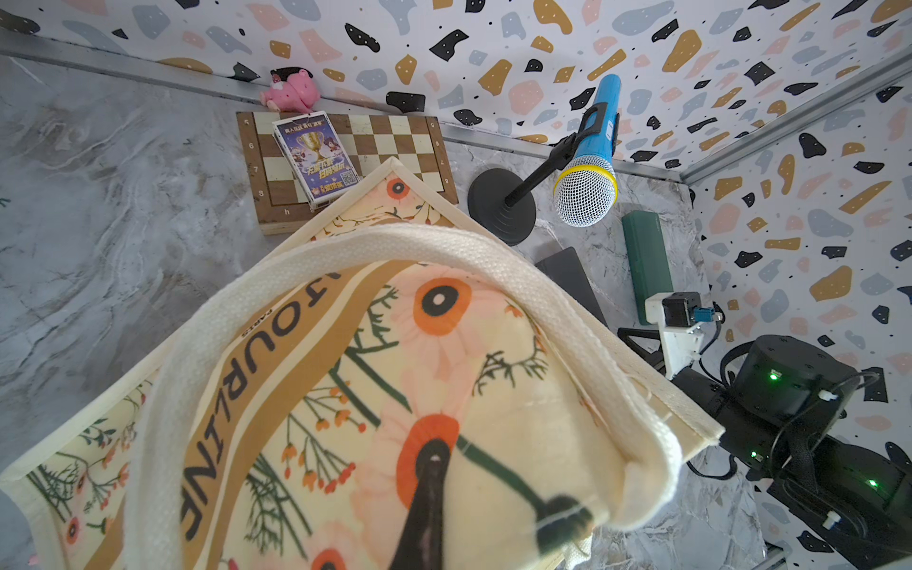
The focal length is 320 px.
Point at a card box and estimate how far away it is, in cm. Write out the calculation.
Position in the image: (317, 157)
Endpoints: (292, 166), (339, 141)
Apparent size = sqrt((339 - 292)**2 + (166 - 141)**2) = 53 px
Real size ~ 5.7 cm
Depth = focal length * real size / apparent size = 320 * 5.7 / 53 = 34.4 cm
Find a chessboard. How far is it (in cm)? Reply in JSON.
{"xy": [350, 145], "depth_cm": 37.8}
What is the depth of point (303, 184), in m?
0.336
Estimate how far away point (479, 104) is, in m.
0.475
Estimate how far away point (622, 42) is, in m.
0.403
